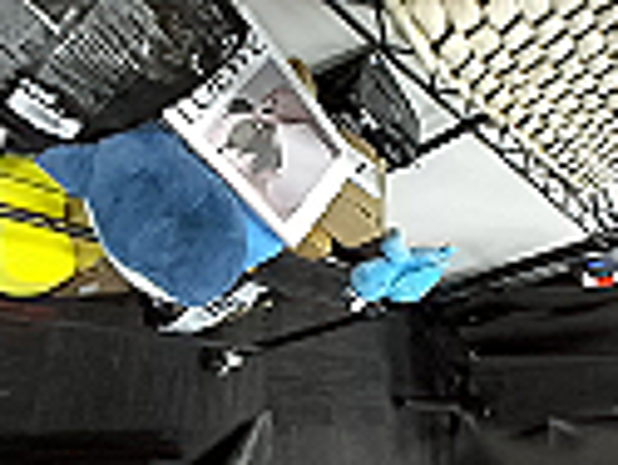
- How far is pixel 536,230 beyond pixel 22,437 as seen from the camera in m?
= 0.630
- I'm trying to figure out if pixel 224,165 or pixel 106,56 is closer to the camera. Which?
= pixel 106,56
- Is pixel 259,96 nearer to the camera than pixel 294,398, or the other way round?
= pixel 259,96
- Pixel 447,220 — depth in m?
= 1.452
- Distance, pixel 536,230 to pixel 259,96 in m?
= 1.297
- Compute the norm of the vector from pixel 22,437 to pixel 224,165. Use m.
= 0.762
